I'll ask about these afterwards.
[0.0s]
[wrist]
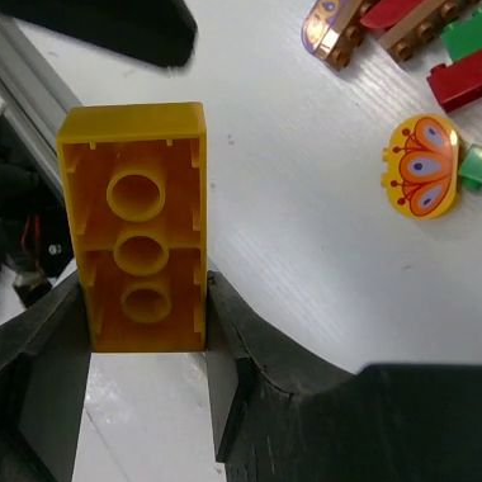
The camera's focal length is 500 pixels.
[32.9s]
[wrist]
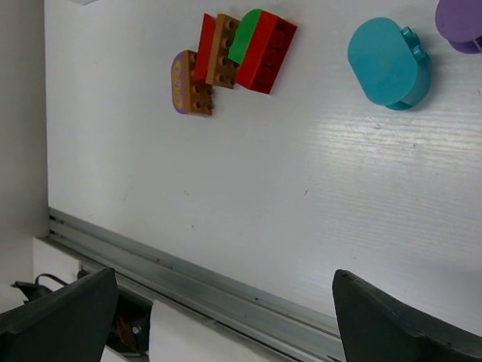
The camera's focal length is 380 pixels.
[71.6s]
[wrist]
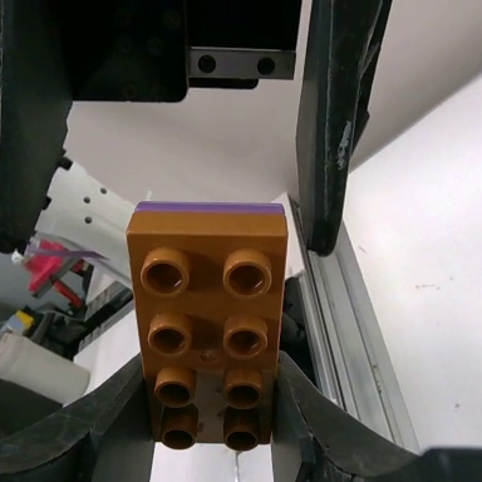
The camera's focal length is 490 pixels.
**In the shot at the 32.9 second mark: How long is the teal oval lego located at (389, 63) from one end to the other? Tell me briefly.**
Roughly 2.6 in.

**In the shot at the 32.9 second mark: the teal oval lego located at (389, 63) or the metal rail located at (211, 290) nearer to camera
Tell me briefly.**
The teal oval lego is closer.

